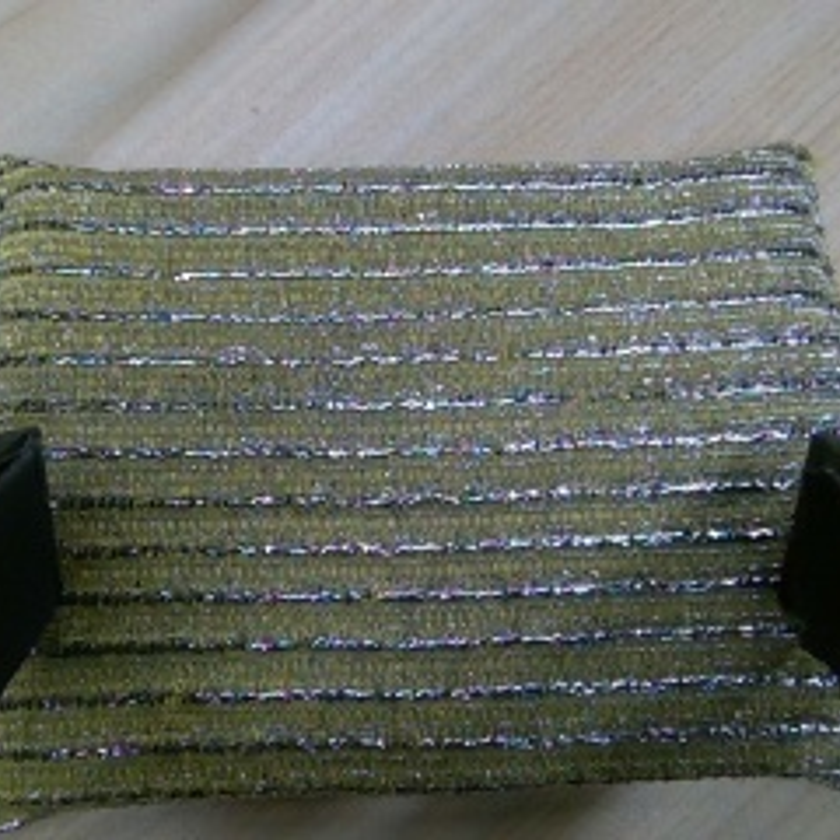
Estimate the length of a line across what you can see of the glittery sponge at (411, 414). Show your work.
Physical size ≈ 9.0 cm
Edge pixels: (408, 171), (416, 790)
Size in pixels = √((416 - 408)² + (790 - 171)²) = 619 px
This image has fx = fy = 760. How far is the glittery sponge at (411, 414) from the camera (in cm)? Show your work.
Distance from the camera = focal length · physical size / size in pixels = 760 · 9.0 / 619 = 11.1 cm
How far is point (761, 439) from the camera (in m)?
0.109
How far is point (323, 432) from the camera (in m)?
0.109
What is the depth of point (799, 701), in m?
0.103
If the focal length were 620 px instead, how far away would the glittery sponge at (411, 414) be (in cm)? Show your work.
Distance from the camera = focal length · physical size / size in pixels = 620 · 9.0 / 619 = 9.0 cm
